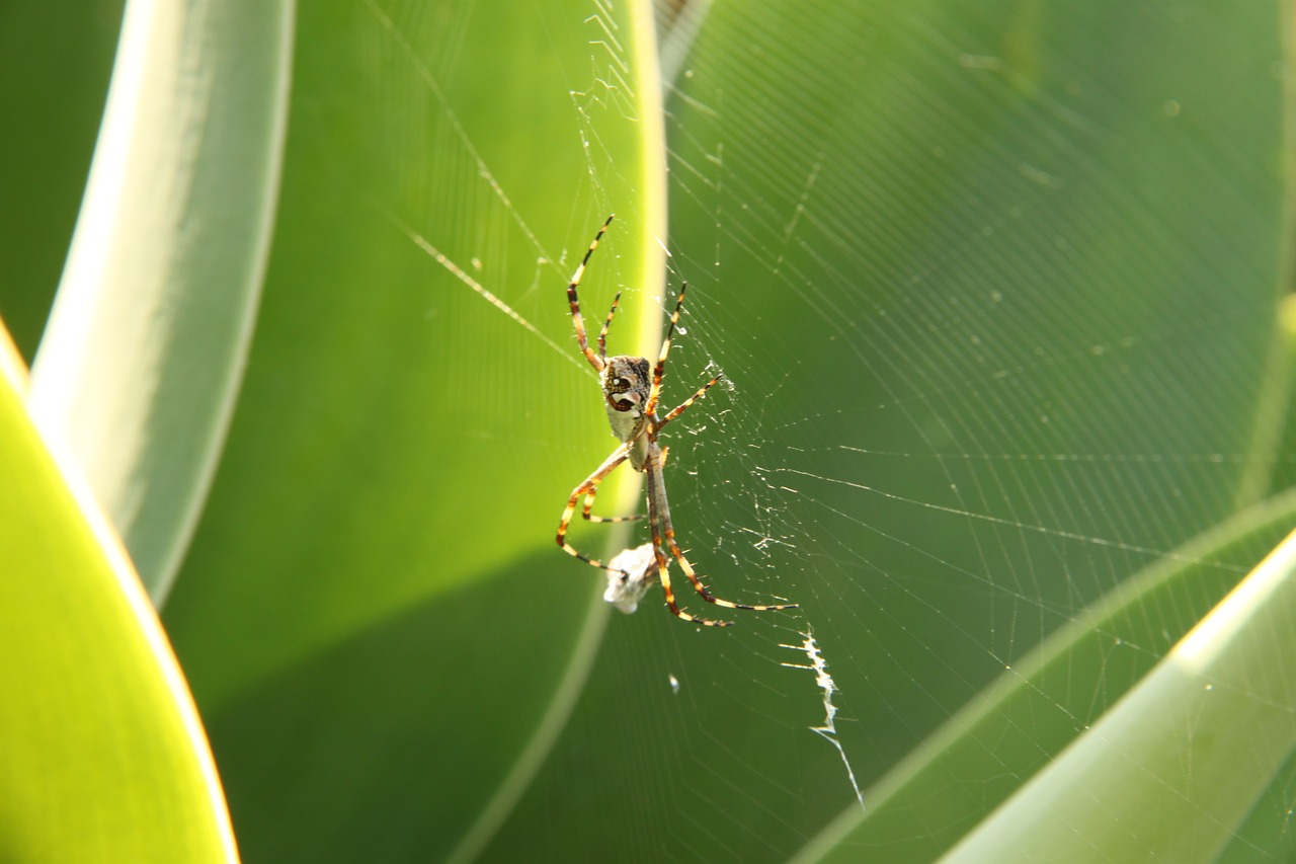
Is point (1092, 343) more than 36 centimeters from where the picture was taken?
Nope
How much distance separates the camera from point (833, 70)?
Around 14.5 centimeters
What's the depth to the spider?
Around 18.2 centimeters
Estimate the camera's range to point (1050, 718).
Around 12.9 centimeters
